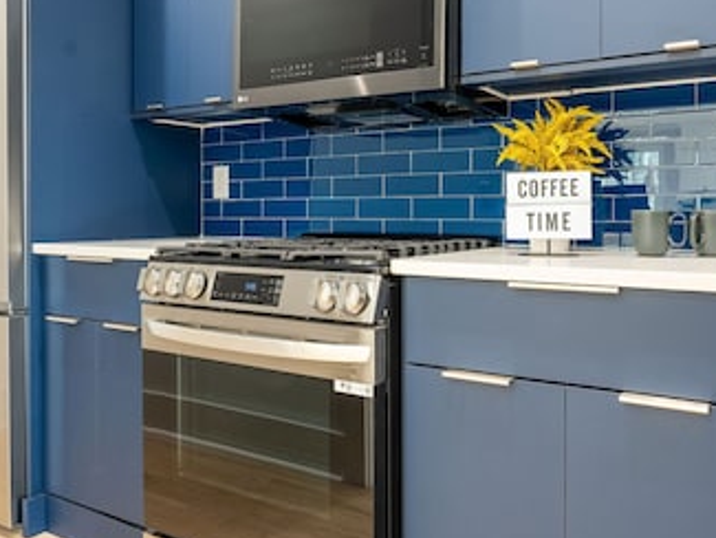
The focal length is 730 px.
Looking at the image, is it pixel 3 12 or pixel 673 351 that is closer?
pixel 673 351

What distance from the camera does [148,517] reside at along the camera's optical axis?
2180mm

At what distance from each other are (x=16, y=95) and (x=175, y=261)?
937 millimetres

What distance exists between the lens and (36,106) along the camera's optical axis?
255 centimetres

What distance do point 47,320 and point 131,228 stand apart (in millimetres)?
431

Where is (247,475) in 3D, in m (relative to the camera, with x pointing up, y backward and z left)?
(-0.51, -1.93, 0.26)

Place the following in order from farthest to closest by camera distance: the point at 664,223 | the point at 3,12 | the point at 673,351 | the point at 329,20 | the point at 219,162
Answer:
the point at 219,162
the point at 3,12
the point at 329,20
the point at 664,223
the point at 673,351

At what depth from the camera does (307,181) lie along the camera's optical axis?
8.82 feet

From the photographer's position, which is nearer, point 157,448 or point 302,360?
point 302,360

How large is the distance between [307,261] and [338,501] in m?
0.56

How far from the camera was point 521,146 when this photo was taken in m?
1.85

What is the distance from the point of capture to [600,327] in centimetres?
137

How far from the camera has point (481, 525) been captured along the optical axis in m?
1.57

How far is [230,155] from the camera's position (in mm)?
2950

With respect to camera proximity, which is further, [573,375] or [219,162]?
[219,162]

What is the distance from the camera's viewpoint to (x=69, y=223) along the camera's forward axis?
2677mm

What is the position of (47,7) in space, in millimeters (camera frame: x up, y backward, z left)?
(878, -2547, 1020)

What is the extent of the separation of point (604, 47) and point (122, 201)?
1.87 metres

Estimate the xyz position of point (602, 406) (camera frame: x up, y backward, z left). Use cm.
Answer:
(-27, -138, -47)

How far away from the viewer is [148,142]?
2.87 meters

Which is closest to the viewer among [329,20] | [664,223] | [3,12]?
[664,223]

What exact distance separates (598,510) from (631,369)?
0.95 feet

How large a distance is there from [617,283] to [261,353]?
0.90 m
